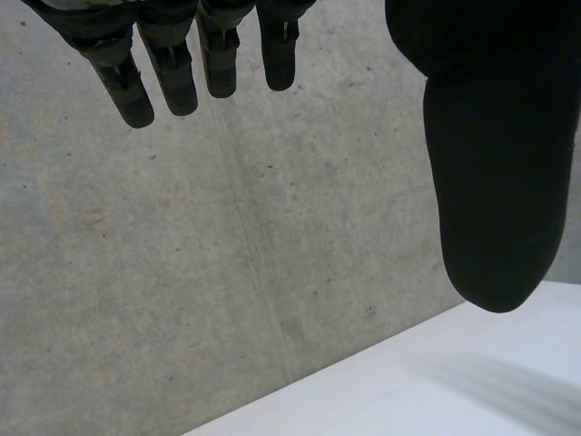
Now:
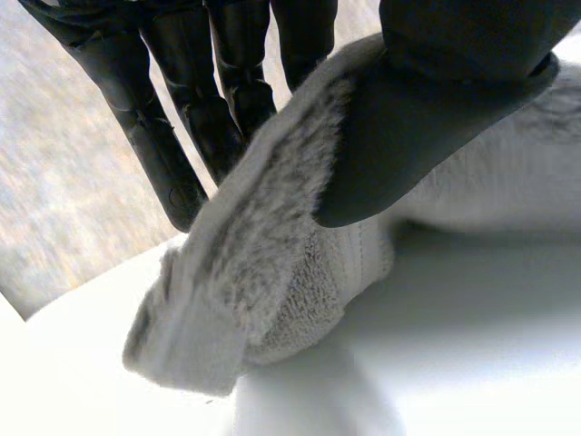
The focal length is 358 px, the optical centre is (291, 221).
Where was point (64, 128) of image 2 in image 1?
[51, 344]
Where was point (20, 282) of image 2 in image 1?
out of view
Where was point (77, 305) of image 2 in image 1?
out of view
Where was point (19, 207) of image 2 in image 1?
out of view
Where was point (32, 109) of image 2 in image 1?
[27, 327]
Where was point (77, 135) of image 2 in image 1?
[61, 351]
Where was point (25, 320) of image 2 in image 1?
out of view
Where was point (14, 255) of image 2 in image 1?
out of view
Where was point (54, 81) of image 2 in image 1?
[55, 303]
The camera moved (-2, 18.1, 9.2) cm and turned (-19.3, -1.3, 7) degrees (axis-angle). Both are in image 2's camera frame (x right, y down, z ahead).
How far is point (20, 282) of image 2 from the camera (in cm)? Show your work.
Same point in image 1: out of view, so can't triangulate
Depth ≈ 55.6 cm
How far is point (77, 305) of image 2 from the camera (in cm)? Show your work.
Same point in image 1: out of view, so can't triangulate
Depth ≈ 50.9 cm
